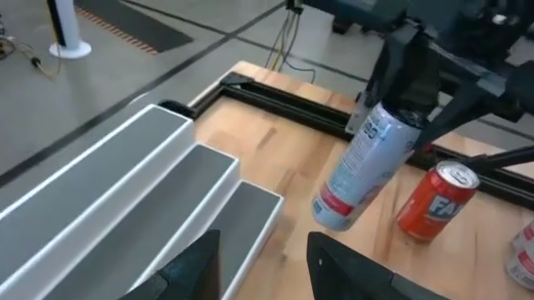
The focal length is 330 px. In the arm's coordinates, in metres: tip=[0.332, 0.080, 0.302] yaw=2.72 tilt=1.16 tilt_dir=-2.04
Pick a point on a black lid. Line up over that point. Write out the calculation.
Black lid: at (413, 100)
Going straight down, the gripper lands: below the picture
Error right in the picture ≈ 0.170 m
Error up in the picture ≈ 0.226 m
Picture right, in the arm's axes = (cos(yaw), sin(yaw)) = (cos(2.72), sin(2.72)) = (-0.912, 0.409)
Picture up, in the arm's axes = (-sin(yaw), cos(yaw)) = (-0.409, -0.912)
Move = error right · picture right + error up · picture up = 0.170 · (-0.912, 0.409) + 0.226 · (-0.409, -0.912) = (-0.247, -0.137) m
Target = tip + move = (0.332, 0.080) + (-0.247, -0.137) = (0.085, -0.057) m
Distance to move = √((-0.247)² + (-0.137)²) = 0.282 m
Lined up to begin with (within 0.02 m)? 0.282 ≥ 0.02, so no
